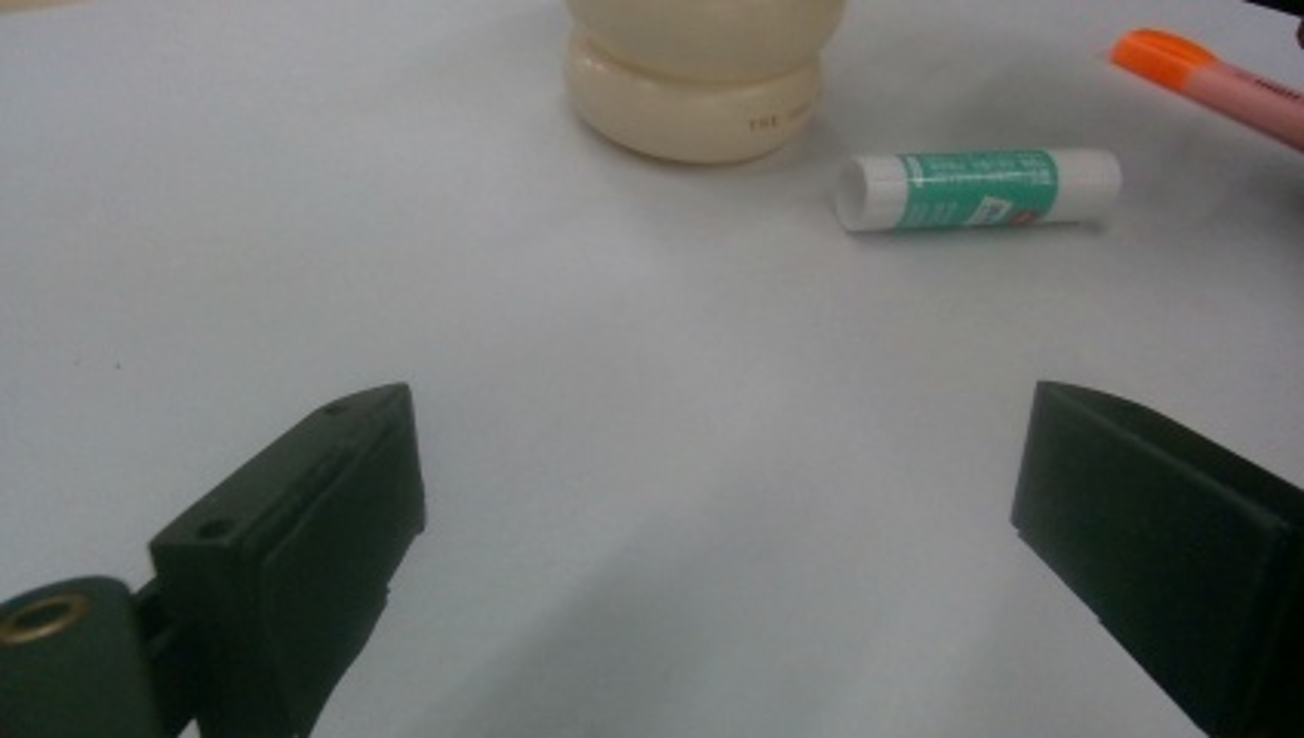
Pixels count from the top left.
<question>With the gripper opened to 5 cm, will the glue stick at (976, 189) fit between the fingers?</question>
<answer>Yep</answer>
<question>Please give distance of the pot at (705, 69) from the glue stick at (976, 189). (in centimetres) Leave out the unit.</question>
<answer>9.8</answer>
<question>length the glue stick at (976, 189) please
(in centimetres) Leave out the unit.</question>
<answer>9.8</answer>
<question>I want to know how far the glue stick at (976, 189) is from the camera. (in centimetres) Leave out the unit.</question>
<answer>22.1</answer>
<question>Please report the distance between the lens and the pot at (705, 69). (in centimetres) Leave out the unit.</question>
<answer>22.0</answer>
